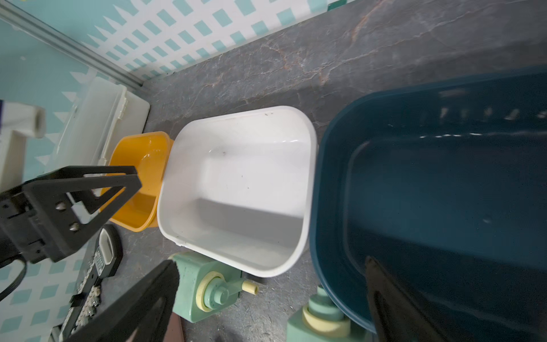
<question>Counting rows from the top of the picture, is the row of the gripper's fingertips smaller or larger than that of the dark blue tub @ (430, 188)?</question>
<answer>The row number is larger for the gripper's fingertips.</answer>
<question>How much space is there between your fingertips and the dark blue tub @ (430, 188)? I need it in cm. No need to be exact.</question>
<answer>The gap is 17cm.</answer>
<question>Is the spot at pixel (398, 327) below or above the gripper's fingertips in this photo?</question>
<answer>In the photo, the spot at pixel (398, 327) is below the gripper's fingertips.</answer>
